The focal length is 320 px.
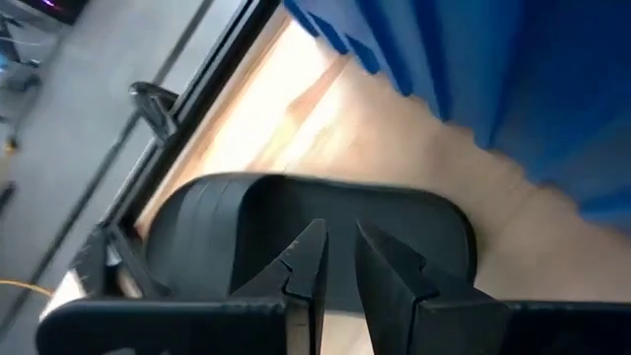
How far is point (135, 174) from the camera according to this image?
317 millimetres

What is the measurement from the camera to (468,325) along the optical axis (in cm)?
4.1

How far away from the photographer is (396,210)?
194 millimetres

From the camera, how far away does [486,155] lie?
196 mm

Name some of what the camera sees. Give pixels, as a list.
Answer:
- black slide [297, 232]

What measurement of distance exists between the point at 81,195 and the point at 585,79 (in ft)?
7.65

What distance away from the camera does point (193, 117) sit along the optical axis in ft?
0.99

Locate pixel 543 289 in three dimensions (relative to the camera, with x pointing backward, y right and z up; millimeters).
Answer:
(-176, 126, -61)

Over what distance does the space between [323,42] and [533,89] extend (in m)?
0.19

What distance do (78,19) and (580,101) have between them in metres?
2.90

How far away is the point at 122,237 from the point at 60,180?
2.21 meters

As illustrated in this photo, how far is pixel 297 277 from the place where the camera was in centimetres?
6.6

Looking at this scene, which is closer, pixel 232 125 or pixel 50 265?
pixel 232 125

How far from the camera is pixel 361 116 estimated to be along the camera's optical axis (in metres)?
0.23

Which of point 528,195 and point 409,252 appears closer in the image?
point 409,252

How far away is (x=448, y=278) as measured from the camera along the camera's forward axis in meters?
0.07

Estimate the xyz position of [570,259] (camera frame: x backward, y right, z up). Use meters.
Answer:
(-0.172, 0.138, -0.043)

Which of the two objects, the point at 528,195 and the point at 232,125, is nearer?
the point at 528,195
